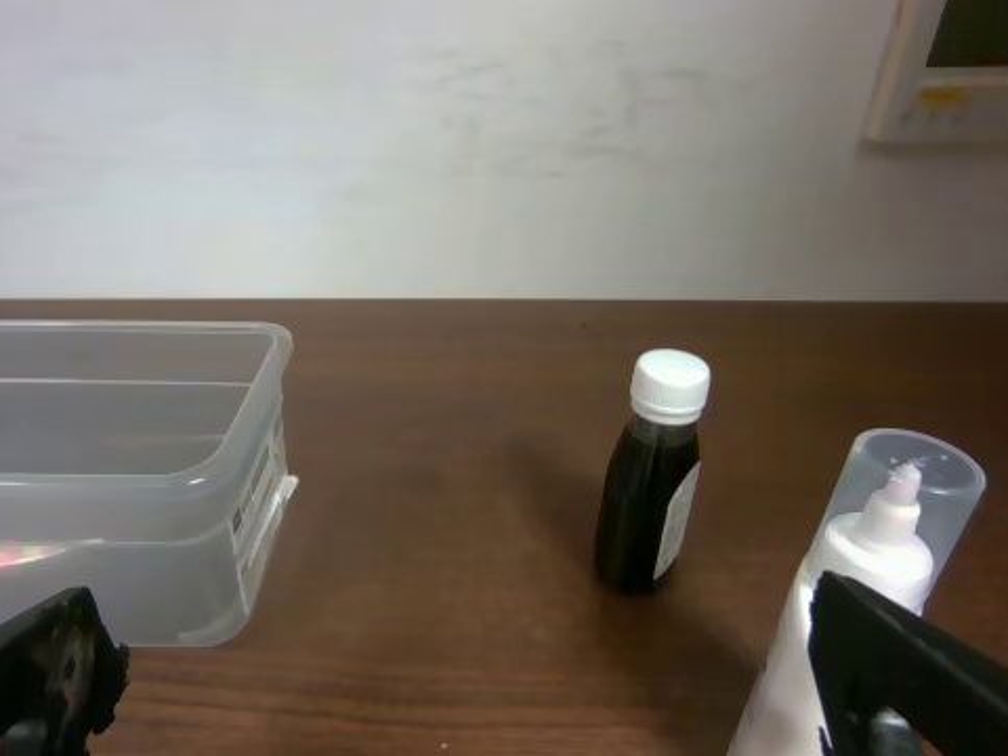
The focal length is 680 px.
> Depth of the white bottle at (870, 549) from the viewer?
17.3 cm
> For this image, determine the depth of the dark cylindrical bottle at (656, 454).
28.6 cm
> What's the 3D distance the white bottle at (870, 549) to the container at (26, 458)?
40.8 cm
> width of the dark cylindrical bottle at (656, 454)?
3.7 cm
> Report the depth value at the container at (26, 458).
39.1 cm
